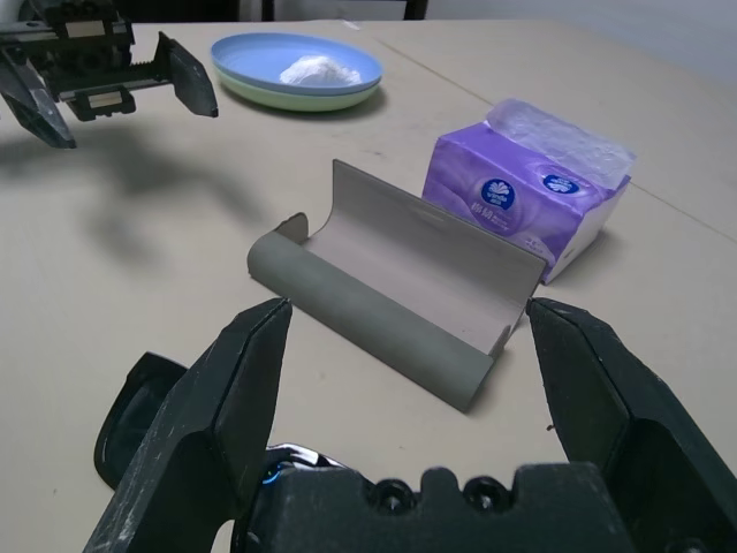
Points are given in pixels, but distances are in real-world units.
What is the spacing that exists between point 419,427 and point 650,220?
13.16 inches

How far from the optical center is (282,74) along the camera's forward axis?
0.46m

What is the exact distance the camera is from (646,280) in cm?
34.5

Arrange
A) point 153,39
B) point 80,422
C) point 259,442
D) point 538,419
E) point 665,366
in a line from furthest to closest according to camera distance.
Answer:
point 153,39 → point 665,366 → point 538,419 → point 80,422 → point 259,442

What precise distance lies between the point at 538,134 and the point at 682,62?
0.95 meters

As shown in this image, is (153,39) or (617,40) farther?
(617,40)

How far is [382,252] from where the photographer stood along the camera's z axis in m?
0.31

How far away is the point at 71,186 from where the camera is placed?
324 millimetres

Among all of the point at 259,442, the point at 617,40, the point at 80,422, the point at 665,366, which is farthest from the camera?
the point at 617,40

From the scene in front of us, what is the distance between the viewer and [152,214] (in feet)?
1.03

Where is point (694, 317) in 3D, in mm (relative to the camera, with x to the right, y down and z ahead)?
(236, 28, 321)

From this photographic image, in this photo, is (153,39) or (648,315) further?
(153,39)

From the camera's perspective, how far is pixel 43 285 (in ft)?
0.83

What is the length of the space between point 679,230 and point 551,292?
193 millimetres

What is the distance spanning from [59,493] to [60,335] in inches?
3.32

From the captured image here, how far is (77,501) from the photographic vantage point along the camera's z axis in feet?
0.57

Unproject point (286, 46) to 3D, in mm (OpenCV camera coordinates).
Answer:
(-100, -300, 582)

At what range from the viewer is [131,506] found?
0.07 meters

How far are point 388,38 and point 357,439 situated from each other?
0.73 metres

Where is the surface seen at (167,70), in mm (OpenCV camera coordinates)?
(-125, -133, 287)

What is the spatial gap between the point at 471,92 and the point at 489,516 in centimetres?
64.1

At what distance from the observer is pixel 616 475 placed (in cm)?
8.4

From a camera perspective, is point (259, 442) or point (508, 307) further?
point (508, 307)
